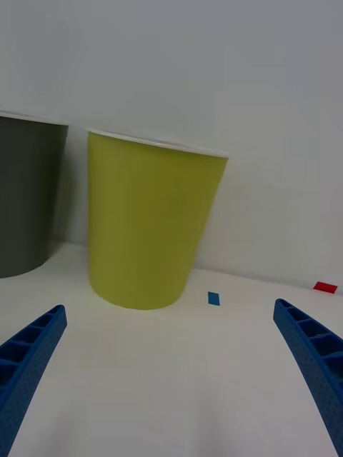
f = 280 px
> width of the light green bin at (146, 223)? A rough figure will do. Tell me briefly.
Roughly 16 cm.
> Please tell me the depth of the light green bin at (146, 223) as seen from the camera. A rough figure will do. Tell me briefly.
Looks like 35 cm.
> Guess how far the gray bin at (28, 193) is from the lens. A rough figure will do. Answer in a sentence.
The depth is 38 cm.
